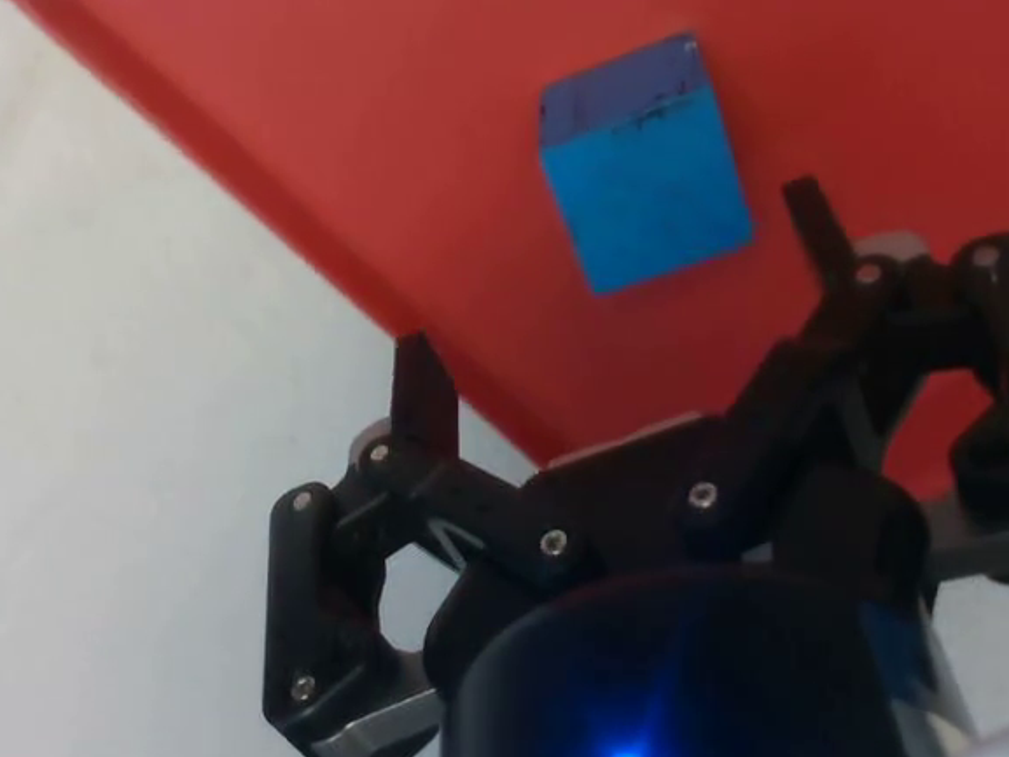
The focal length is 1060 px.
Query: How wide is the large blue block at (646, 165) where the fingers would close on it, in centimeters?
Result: about 4.9 centimeters
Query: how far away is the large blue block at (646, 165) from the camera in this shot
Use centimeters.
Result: about 29.7 centimeters
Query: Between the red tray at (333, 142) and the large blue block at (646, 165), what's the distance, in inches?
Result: about 4.4 inches
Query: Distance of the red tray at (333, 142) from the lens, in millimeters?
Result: about 353 millimeters
